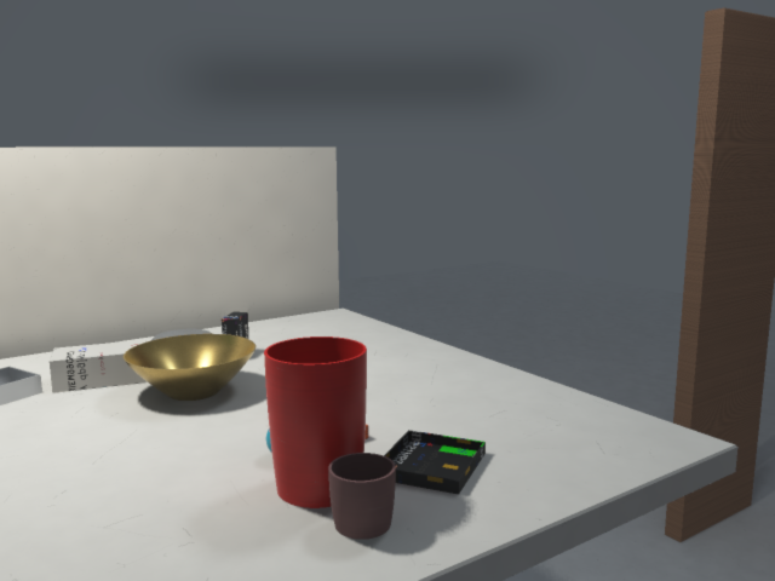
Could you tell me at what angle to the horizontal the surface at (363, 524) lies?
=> 83°
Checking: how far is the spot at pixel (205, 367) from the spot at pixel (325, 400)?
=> 27 centimeters
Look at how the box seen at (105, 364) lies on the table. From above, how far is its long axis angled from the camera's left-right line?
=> 20°
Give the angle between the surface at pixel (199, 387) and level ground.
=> 46°
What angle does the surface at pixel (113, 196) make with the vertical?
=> 0°
